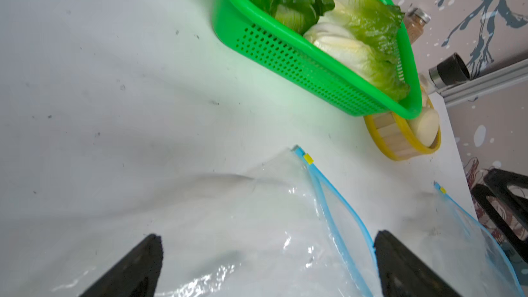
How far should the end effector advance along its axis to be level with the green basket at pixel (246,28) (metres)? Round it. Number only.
0.20
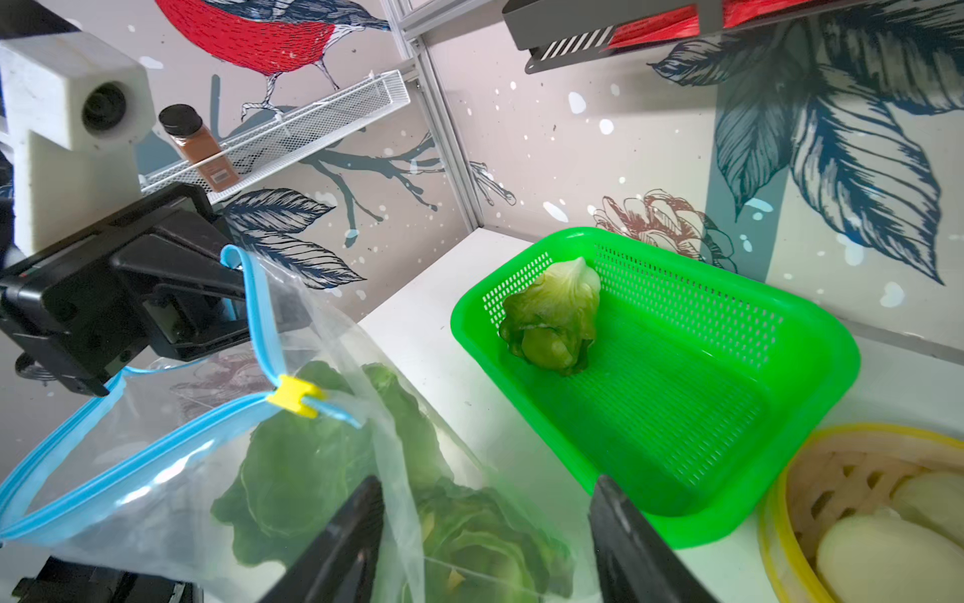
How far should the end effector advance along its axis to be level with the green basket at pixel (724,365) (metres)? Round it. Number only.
0.26
